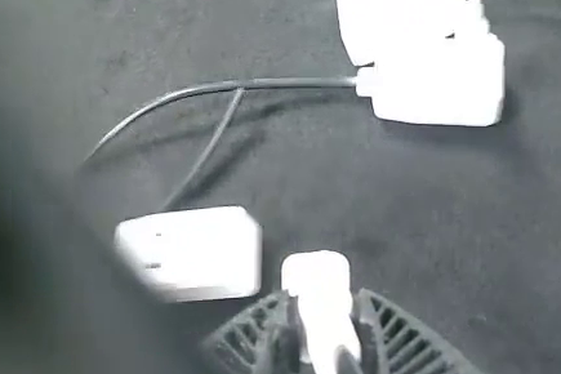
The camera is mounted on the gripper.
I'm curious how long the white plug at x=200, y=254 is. roughly 4.8cm
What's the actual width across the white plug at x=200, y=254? roughly 3.2cm
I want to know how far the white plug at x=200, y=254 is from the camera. roughly 20.6cm
